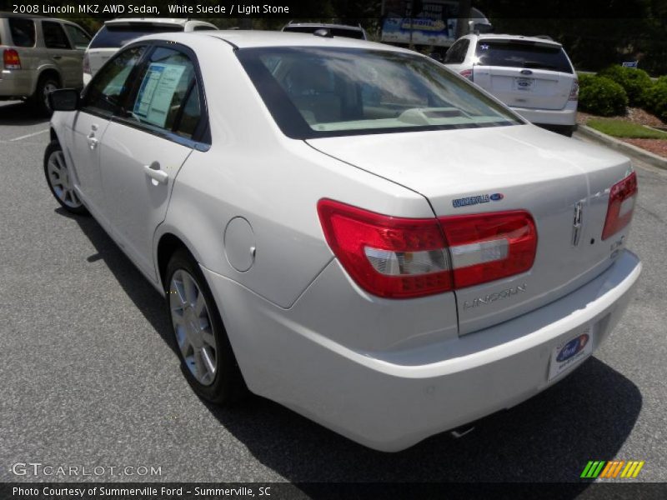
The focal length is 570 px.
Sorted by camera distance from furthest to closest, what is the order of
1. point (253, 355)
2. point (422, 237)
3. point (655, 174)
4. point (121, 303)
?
point (655, 174) > point (121, 303) > point (253, 355) > point (422, 237)

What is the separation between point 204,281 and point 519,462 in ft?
4.89

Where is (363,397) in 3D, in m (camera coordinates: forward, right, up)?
(1.76, 0.09, -0.46)

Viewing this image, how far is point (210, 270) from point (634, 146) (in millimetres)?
8886

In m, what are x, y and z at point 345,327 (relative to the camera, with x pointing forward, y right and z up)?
(1.75, 0.04, -0.24)

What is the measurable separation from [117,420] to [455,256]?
67.1 inches

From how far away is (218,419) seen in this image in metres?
2.54

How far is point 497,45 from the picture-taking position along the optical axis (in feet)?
27.7

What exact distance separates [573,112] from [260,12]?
1111 inches

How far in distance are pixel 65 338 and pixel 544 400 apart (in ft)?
8.36

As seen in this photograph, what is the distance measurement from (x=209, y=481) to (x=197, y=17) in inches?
1423

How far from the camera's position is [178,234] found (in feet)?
8.04

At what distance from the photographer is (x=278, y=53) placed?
8.75 ft

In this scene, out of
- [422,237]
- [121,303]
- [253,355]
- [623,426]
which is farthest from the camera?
[121,303]

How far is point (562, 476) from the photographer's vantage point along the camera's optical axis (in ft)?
7.45

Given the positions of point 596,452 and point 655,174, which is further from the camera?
point 655,174

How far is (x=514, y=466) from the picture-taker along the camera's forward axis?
7.60 ft

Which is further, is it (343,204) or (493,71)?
(493,71)

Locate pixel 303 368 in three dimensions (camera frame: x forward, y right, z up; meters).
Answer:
(1.90, -0.10, -0.40)

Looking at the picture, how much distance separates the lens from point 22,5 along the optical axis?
99.0 ft

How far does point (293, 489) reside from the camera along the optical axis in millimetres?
2178

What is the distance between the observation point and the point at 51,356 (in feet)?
9.78
